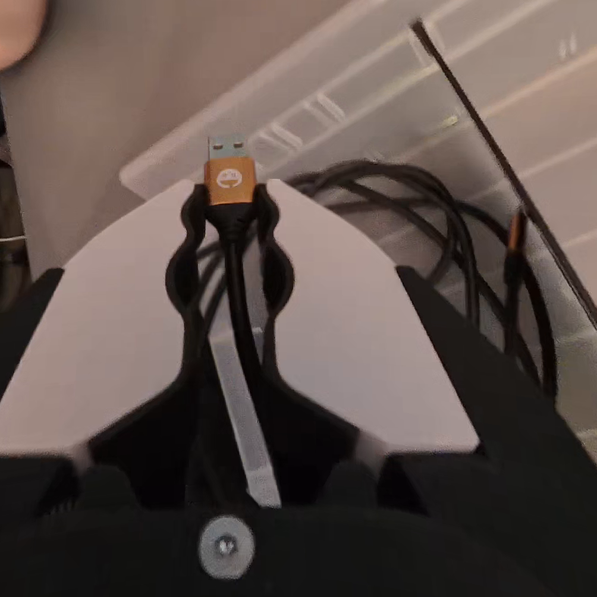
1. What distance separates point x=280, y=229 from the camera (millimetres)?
105 mm.
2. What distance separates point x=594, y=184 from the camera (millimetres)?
213 mm.
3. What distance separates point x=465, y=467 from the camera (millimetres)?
70 mm.
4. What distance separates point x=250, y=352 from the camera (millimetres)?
129 mm.
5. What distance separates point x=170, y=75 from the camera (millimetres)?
326 mm.
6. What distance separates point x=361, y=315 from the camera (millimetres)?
88 mm.
